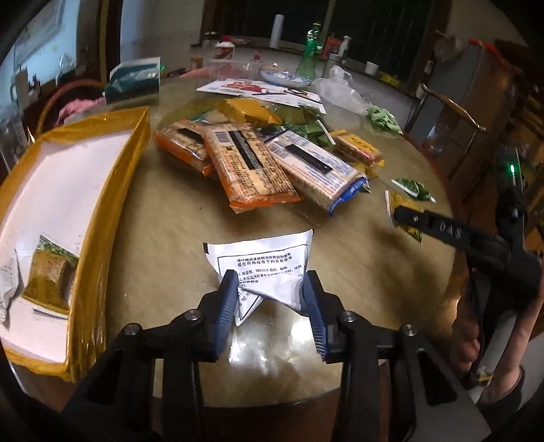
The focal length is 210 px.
Estimate, in the real 3D scene, the distance from the surface at (x=332, y=195) to the surface at (x=316, y=363). No need to be exact. ~15 centimetres
I need the actual distance from the surface at (x=292, y=188) to the surface at (x=172, y=332), not the on-screen one. No need to be exact. ~16 centimetres
The surface at (x=316, y=363) and the surface at (x=414, y=299): which one is nearer to the camera? the surface at (x=316, y=363)
